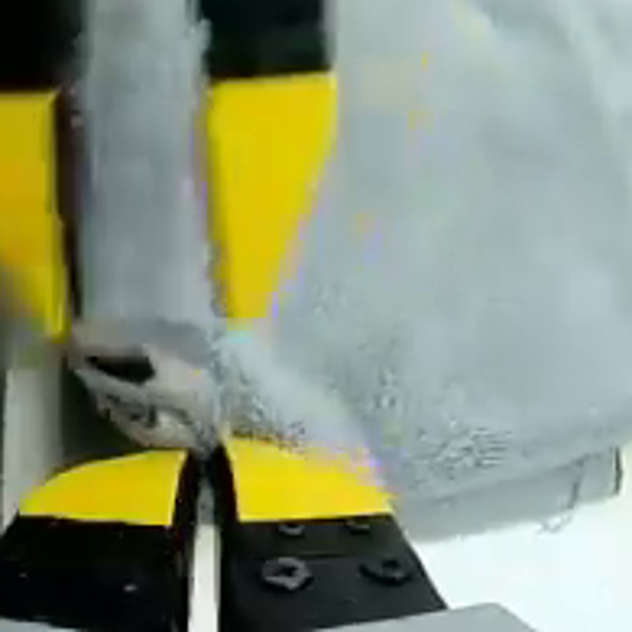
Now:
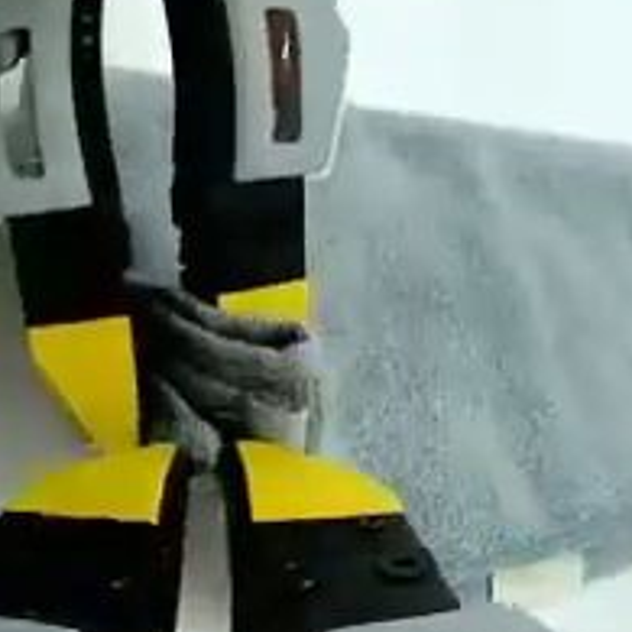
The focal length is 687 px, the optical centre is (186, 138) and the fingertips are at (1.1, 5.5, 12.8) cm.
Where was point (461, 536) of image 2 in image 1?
[583, 400]
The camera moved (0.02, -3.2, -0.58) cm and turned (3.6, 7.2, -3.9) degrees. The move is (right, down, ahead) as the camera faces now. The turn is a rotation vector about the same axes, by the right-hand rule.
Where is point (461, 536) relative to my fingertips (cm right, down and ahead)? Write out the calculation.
In image 1: (583, 400)
Lens distortion: too large to triangulate
Depth by eye ≈ 16.8 cm
Right of the camera ≈ 8.2 cm
Down from the camera ≈ 11.9 cm
From the fingertips = (right, down, depth) - fingertips = (8.2, 11.9, 16.8) - (1.1, 5.5, 12.8) = (7.1, 6.4, 4.0) cm
Between the fingers? no
